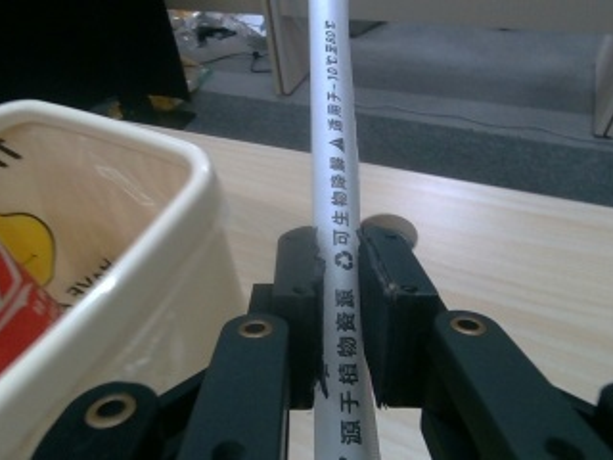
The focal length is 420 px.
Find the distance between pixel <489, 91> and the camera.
5 ft
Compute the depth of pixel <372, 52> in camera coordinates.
7 ft
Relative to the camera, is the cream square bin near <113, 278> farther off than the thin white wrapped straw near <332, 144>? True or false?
true
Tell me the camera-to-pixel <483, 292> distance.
1 ft
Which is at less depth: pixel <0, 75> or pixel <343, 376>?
pixel <343, 376>
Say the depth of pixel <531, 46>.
6 ft
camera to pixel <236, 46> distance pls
7 ft
